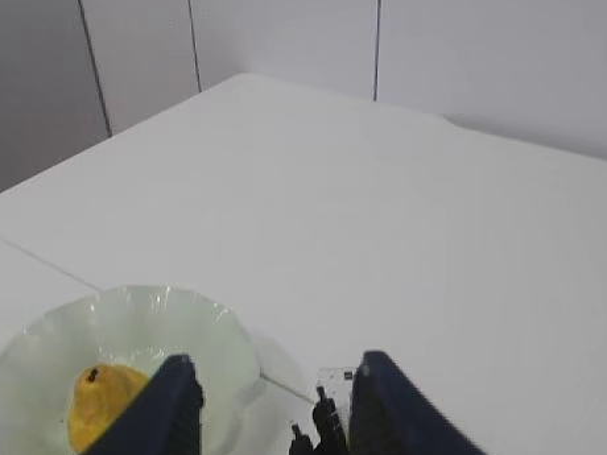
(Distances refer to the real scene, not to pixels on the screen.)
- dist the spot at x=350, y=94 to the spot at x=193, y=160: 33.4 centimetres
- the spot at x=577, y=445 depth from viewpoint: 52.5 centimetres
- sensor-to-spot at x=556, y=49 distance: 90.9 centimetres
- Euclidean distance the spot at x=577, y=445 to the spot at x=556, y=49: 58.1 centimetres
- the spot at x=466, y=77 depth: 100.2 centimetres
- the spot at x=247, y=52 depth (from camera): 122.7 centimetres
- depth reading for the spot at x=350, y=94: 113.9 centimetres
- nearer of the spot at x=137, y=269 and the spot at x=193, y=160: the spot at x=137, y=269
